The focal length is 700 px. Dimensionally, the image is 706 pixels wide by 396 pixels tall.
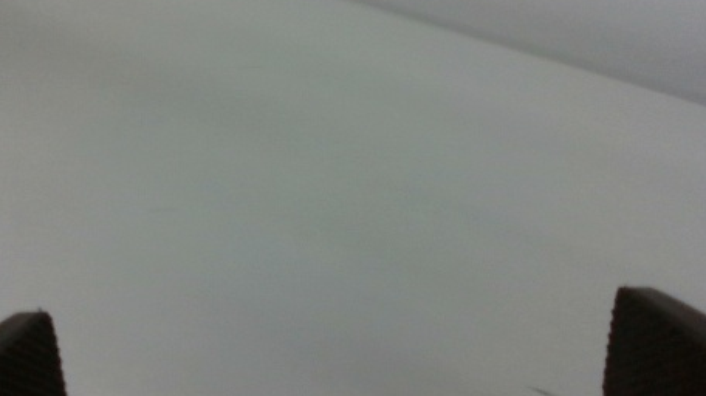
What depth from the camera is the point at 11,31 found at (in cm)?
55.3

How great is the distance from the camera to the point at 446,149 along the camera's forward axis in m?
0.500

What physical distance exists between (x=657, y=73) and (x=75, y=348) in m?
0.515

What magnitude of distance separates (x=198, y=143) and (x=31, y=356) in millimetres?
376

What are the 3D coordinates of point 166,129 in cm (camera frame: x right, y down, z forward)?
(-13.1, -4.8, 48.1)

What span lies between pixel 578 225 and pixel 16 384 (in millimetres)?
400

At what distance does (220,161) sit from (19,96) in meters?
0.163

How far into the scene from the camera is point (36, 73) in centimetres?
51.3

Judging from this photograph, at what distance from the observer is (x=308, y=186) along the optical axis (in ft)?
1.488

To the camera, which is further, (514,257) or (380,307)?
(514,257)

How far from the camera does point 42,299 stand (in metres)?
0.362

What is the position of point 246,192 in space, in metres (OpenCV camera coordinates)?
(-0.068, -0.003, 0.443)

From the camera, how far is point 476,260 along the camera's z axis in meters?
0.421

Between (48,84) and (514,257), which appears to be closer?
(514,257)

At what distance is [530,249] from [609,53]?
0.271 metres

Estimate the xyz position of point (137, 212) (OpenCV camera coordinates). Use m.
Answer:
(-0.131, 0.009, 0.418)

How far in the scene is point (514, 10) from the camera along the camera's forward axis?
63.6 cm

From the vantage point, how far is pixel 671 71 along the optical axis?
0.611 meters

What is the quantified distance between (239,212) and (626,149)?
0.936 feet

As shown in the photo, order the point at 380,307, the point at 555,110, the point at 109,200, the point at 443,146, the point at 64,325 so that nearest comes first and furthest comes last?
1. the point at 64,325
2. the point at 380,307
3. the point at 109,200
4. the point at 443,146
5. the point at 555,110

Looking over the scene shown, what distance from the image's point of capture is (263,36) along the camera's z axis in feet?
1.938

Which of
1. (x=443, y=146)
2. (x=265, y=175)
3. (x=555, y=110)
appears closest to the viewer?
(x=265, y=175)

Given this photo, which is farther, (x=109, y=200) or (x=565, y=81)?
(x=565, y=81)
